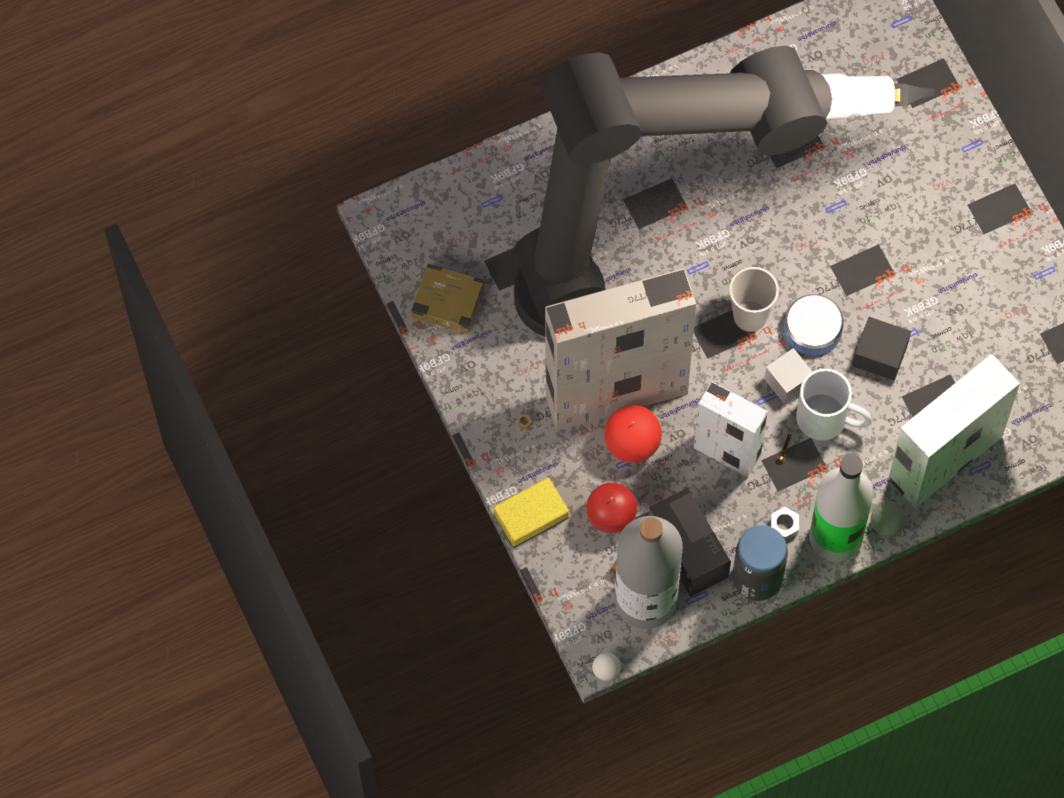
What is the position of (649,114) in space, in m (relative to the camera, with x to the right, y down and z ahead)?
(0.153, -0.370, 4.970)

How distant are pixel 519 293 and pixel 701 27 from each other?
3.526 ft

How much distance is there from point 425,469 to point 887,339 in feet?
3.231

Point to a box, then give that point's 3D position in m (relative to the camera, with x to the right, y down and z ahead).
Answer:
(953, 431), at (0.579, 0.044, 5.236)

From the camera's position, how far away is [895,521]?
17.610 ft

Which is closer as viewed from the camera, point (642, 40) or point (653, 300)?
point (653, 300)

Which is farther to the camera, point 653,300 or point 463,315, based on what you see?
point 463,315

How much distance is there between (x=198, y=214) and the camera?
6.304 meters

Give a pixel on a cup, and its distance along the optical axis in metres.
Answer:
(753, 297), 5.522 metres

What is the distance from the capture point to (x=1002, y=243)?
5.568m

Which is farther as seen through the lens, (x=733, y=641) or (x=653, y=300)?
(x=733, y=641)

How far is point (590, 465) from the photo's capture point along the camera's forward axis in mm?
5449

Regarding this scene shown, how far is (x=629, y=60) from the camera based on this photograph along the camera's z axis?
6400mm

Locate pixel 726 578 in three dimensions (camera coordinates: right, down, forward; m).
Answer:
(0.275, 0.253, 5.386)

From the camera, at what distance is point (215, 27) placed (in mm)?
6425

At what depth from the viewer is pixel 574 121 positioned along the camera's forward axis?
4.925 meters

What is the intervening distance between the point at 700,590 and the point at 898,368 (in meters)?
0.439

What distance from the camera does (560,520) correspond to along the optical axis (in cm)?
540.6

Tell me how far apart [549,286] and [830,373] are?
0.417m
